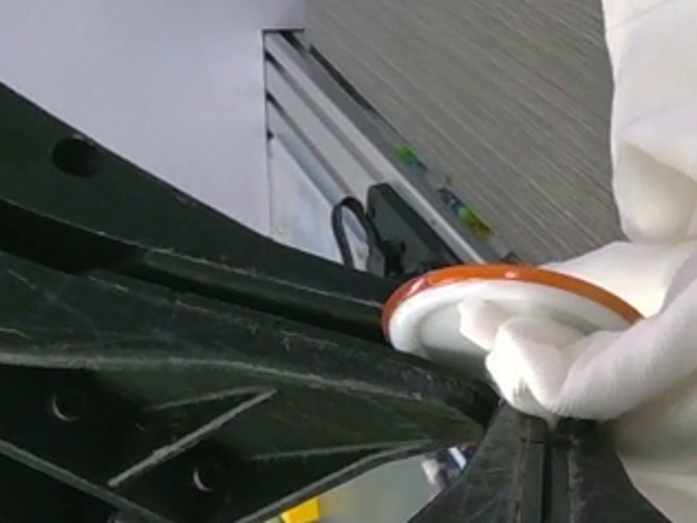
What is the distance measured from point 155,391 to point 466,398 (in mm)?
62

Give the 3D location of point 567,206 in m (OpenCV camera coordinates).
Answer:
(0.083, -0.021, 0.355)

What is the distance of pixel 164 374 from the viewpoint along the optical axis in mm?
172

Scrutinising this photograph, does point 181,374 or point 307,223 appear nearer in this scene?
point 181,374

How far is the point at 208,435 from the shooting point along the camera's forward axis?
18.8 cm

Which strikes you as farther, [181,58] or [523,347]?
[181,58]

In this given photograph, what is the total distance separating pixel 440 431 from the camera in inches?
6.10

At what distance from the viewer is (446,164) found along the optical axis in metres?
0.453

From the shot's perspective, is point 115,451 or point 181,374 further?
point 115,451

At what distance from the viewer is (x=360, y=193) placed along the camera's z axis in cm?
56.4

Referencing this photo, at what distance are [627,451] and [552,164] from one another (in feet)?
0.806

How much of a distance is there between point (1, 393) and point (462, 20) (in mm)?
283

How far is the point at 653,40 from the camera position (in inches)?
11.00

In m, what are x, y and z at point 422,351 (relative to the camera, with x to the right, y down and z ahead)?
(0.012, 0.014, 0.150)

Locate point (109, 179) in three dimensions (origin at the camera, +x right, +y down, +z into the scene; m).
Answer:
(-0.038, -0.013, 0.174)

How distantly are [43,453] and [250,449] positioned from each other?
0.035 meters

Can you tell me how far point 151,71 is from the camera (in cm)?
68.3

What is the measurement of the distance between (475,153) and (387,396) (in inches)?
11.18

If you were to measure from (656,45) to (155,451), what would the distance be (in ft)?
0.613

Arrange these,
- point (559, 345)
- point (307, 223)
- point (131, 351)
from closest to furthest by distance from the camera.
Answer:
point (559, 345) < point (131, 351) < point (307, 223)

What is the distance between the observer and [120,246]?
16.9 centimetres

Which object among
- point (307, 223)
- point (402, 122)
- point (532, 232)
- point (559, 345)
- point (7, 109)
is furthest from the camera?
point (307, 223)

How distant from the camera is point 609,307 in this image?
132 mm
